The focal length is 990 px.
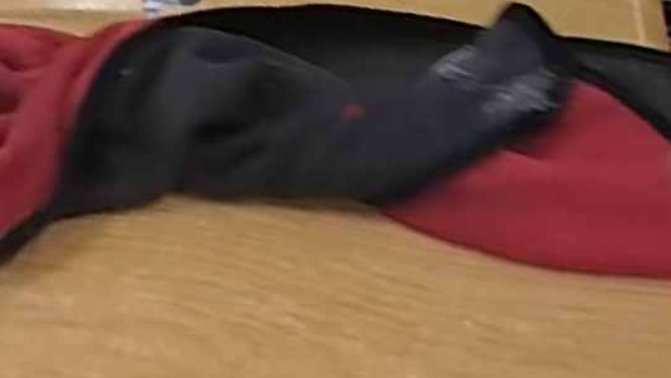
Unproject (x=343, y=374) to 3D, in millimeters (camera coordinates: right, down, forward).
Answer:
(2, 56, 296)

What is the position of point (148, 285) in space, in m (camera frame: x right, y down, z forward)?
(-0.060, 0.031, 0.315)

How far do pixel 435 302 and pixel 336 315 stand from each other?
0.104 ft

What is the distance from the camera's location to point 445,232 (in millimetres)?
324

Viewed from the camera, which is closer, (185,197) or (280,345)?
(280,345)

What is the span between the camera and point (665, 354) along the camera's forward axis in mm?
302

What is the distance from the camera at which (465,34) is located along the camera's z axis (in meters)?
0.368

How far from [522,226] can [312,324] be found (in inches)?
2.90

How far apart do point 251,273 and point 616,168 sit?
0.411 ft

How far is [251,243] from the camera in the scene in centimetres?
32.5

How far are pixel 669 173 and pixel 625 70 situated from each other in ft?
0.171

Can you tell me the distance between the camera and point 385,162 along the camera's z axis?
1.053 feet

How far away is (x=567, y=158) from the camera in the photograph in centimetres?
33.1

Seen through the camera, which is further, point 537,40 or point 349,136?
point 537,40

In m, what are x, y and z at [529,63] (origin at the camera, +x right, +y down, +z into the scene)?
(0.067, -0.044, 0.352)

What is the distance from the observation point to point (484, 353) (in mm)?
302

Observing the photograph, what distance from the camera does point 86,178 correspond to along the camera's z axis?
33.0 centimetres

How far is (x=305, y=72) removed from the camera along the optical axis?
1.092 ft

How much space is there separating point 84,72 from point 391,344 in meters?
0.137

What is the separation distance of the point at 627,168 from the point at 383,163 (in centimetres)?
8.2
